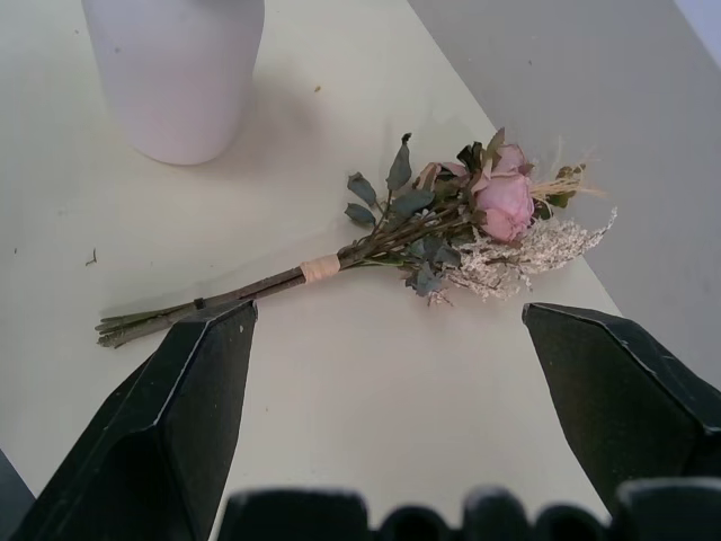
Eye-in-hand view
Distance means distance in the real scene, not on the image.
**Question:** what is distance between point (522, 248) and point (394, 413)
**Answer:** 14.7 cm

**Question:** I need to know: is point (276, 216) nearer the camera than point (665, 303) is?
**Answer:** yes

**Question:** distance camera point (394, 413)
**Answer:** 30.8 cm

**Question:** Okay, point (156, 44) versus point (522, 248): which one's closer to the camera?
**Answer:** point (156, 44)

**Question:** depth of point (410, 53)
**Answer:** 40.9 cm

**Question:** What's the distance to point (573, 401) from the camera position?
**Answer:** 8.4 cm

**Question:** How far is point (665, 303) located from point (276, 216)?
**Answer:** 41.2 cm

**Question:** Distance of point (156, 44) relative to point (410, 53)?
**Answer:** 28.4 cm

